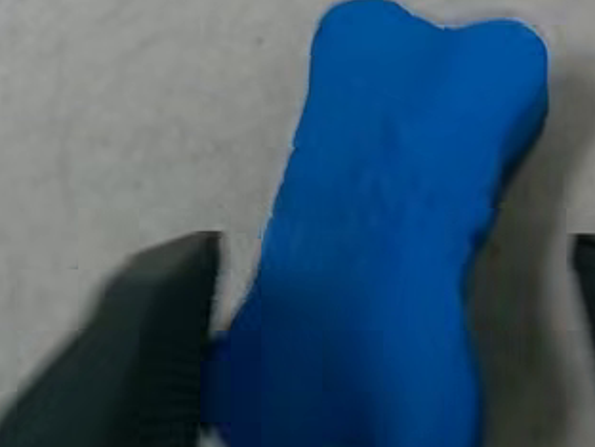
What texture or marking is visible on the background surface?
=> Faint, uneven mottling
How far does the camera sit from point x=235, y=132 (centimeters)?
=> 13.8
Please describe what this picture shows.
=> The picture shows a blue object with a two-lobed, bone-like end on a pale grey surface, with blurred dark gripper fingers at the left and right edges.
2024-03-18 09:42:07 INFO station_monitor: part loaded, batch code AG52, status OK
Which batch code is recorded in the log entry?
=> The batch code recorded in the log entry is AG52.
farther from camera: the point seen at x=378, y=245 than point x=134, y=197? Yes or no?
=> No.
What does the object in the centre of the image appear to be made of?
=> It appears to be made of a smooth, moulded material such as plastic or rubber.
